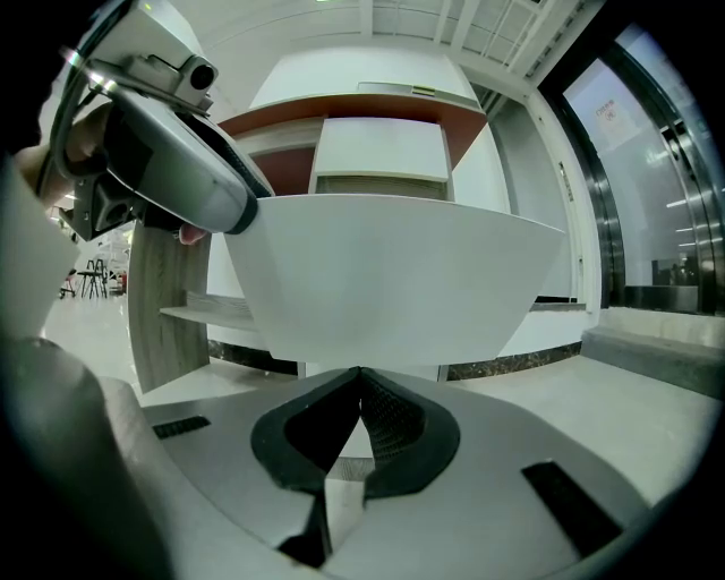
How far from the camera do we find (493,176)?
24.68 inches

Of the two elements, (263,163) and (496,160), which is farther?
(496,160)

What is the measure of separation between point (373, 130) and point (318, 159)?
0.329 feet

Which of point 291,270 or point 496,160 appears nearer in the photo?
point 291,270

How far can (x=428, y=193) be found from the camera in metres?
0.24

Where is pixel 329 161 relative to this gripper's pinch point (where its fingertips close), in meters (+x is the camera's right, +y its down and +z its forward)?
(-0.044, -0.241, 0.109)

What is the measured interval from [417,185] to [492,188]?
730 millimetres

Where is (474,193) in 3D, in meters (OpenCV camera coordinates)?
(0.501, -0.429, 0.631)

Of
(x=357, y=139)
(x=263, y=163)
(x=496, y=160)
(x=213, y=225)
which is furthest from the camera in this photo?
(x=496, y=160)

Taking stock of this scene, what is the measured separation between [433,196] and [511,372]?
3.085ft

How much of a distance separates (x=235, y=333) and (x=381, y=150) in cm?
82.3

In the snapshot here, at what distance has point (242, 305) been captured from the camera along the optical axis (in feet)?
1.55

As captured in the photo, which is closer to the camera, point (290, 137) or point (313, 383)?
point (313, 383)

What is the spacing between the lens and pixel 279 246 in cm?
7.9

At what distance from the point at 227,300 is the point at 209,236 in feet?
1.17

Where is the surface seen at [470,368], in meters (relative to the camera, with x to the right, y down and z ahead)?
(0.478, 0.361, 0.642)

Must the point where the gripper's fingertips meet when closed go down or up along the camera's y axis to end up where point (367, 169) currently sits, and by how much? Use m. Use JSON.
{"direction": "up", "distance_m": 0.222}

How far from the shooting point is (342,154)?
0.21 m

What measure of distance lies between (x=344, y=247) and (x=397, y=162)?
0.21m

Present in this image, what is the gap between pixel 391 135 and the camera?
213 millimetres

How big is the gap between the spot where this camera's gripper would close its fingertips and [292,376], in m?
0.67

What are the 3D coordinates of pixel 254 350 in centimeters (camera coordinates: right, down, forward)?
(-46.2, 26.7, 62.6)

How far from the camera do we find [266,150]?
23.4 centimetres

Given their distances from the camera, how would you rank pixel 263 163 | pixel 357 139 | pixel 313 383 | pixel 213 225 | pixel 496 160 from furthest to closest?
1. pixel 496 160
2. pixel 263 163
3. pixel 357 139
4. pixel 313 383
5. pixel 213 225

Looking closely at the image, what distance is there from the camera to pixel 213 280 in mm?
631

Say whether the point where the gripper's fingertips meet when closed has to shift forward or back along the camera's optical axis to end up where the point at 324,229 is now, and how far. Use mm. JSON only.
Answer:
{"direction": "back", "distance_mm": 29}

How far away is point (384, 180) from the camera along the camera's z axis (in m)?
0.24
